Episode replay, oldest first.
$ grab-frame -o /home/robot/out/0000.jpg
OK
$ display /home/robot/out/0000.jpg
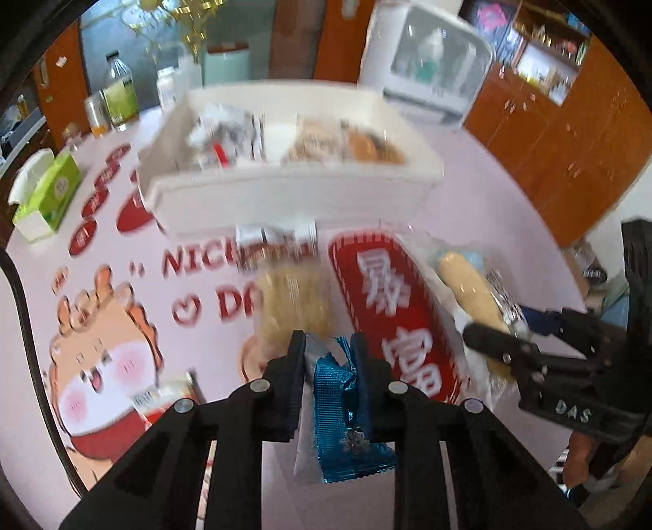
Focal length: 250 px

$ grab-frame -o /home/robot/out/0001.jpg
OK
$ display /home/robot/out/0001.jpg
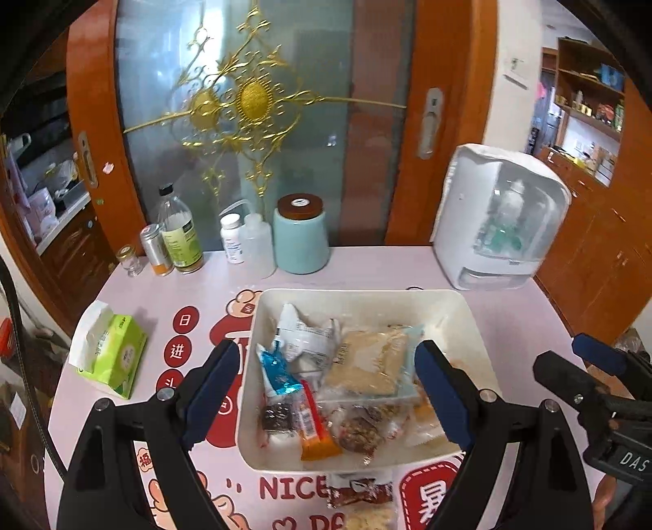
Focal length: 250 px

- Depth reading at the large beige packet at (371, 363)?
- 305 millimetres
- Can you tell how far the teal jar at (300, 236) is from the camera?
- 444 millimetres
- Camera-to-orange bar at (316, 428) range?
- 262 millimetres
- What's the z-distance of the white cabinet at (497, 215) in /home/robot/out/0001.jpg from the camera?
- 376 millimetres
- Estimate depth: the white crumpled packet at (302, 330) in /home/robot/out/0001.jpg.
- 328 millimetres
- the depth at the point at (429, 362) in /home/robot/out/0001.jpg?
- 97 millimetres
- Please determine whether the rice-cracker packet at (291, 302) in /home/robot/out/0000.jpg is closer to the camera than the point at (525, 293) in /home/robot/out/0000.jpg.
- yes
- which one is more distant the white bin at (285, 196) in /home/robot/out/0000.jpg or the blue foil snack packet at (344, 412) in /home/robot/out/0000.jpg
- the white bin
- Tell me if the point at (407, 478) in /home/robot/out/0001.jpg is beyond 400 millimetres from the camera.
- no
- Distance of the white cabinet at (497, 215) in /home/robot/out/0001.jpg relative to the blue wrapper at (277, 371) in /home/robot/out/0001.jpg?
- 453 millimetres
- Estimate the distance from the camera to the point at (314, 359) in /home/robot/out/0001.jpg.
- 317 millimetres
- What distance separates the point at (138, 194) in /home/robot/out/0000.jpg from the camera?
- 271 millimetres
